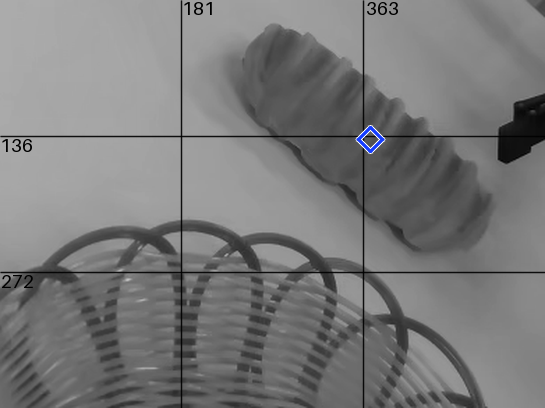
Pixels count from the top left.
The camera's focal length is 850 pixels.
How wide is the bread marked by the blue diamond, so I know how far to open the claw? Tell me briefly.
0.051 m or so.
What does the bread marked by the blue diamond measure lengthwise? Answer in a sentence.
It comes to about 0.136 m.
